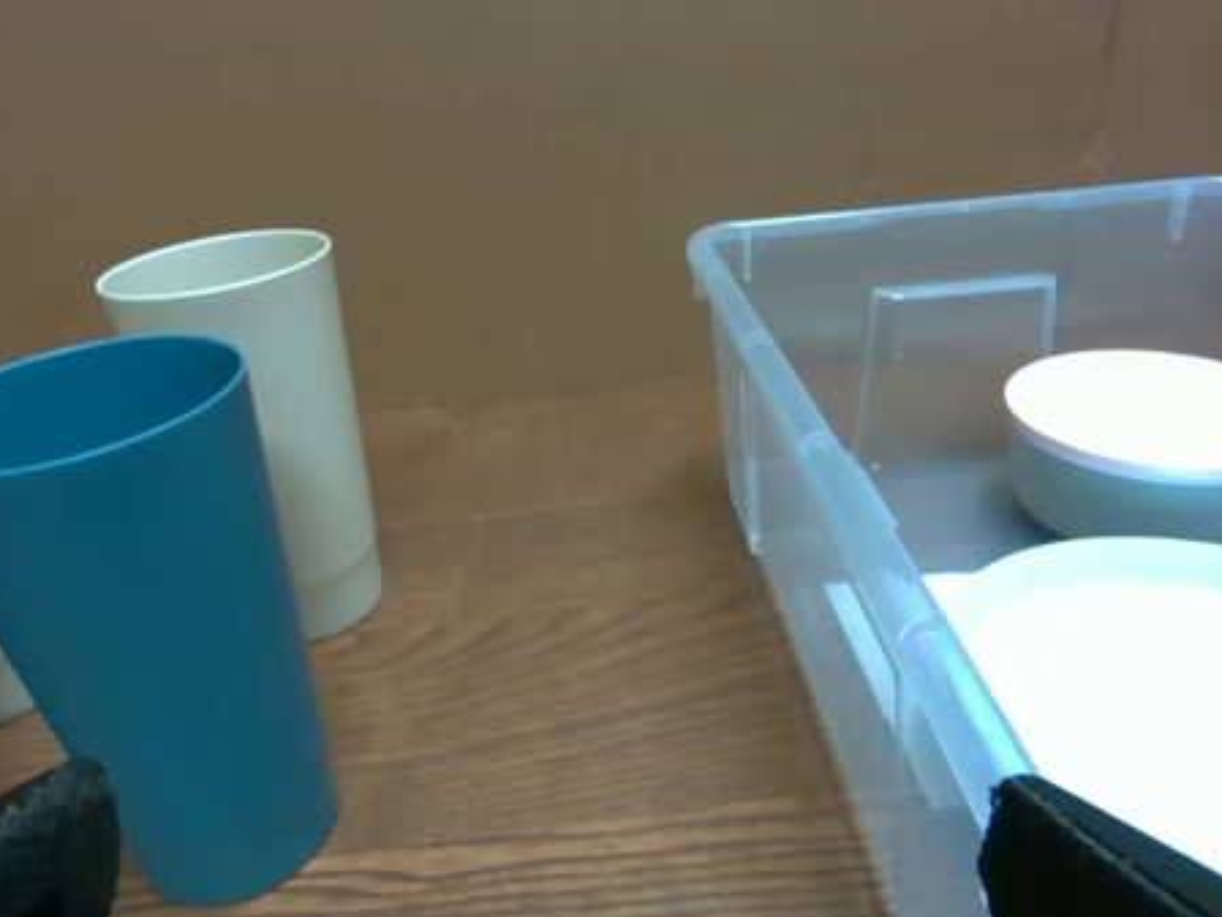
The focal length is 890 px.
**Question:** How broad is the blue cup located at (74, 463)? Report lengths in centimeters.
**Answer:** 7.6

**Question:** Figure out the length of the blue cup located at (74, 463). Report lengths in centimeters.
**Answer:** 17.7

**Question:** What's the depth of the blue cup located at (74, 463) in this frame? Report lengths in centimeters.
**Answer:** 19.9

